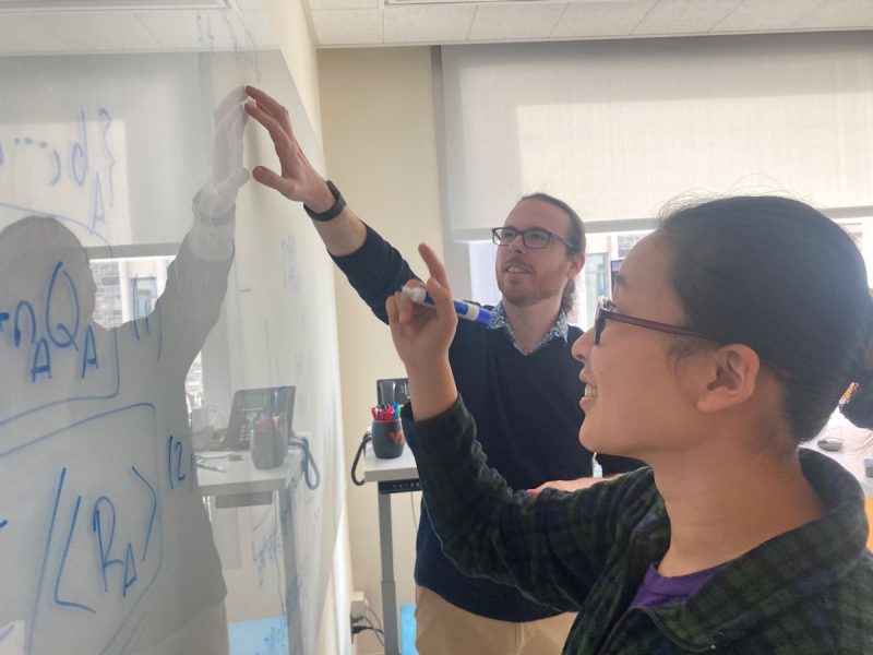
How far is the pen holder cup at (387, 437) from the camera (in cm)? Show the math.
Edges: (387, 420), (387, 459)
Actual size ≈ 12.9 cm
Apparent size = 459 − 420 = 39 px
Focal length ≈ 590 px
Distance from the camera = focal length × actual size / apparent size = 590 × 12.9 / 39 = 195.2 cm
